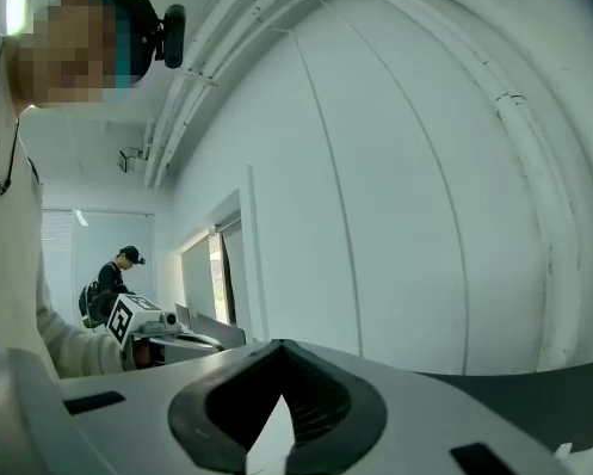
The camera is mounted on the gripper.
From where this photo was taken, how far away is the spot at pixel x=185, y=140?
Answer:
206.4 cm.
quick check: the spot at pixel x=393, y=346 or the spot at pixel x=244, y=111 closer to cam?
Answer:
The spot at pixel x=393, y=346.
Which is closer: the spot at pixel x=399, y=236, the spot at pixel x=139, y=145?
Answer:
The spot at pixel x=399, y=236.
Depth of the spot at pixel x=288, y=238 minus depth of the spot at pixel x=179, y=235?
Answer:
-120.3 cm.
